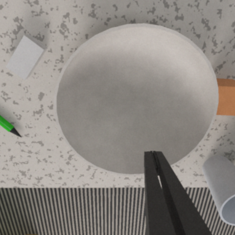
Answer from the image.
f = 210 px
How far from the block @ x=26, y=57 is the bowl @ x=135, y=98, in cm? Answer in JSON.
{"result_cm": 16.0}
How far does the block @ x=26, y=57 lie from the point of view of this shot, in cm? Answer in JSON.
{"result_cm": 27.2}
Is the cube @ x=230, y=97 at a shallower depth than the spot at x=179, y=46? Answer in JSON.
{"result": false}
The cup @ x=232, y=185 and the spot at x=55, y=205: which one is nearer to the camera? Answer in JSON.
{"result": "cup @ x=232, y=185"}
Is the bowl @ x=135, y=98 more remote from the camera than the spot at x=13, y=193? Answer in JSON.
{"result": false}
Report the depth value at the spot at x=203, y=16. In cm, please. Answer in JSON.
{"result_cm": 27.1}
